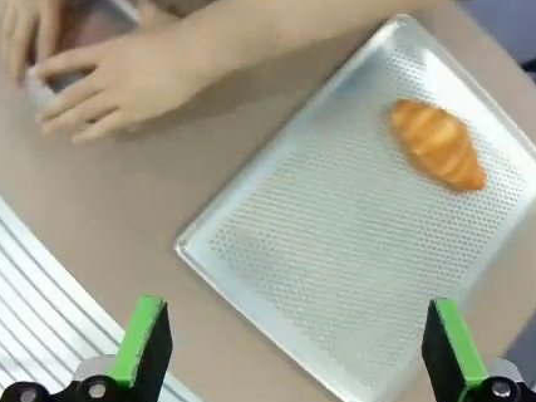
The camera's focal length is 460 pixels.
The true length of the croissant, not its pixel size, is 12.1 cm.
